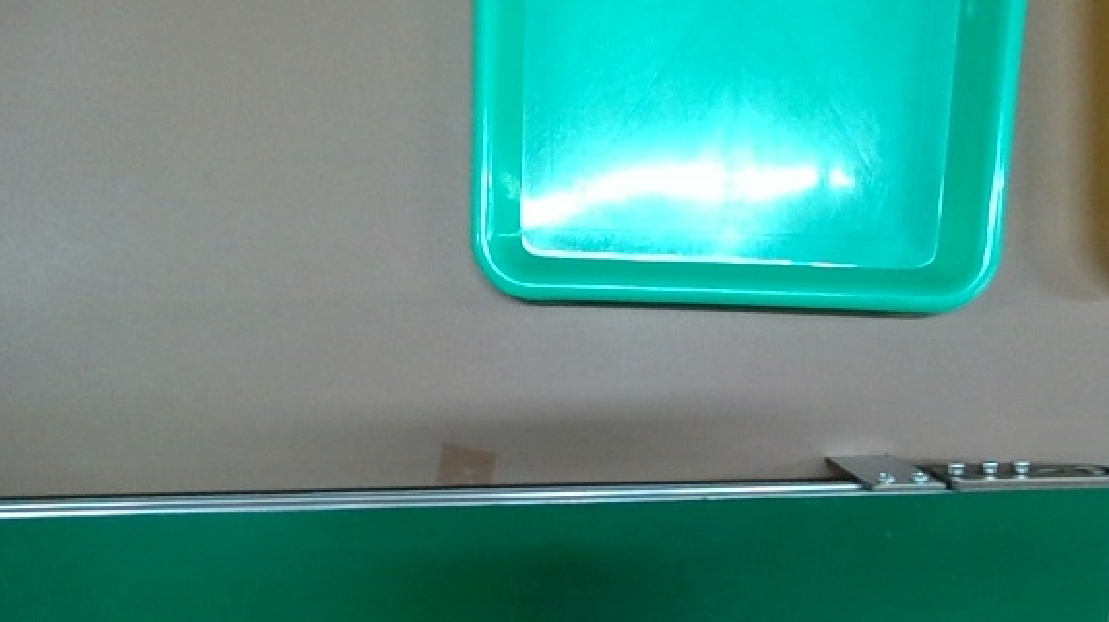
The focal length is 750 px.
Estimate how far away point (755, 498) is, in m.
0.33
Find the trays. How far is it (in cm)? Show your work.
Pixel: (733, 117)
Opposite edges: (474, 126), (1013, 126)
Size in the image = 1013 - 474 = 539 px
Physical size ≈ 25.2 cm
Depth = focal length * physical size / size in the image = 750 * 25.2 / 539 = 35.1 cm
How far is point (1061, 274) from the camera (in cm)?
37.6
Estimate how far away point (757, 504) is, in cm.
32.6
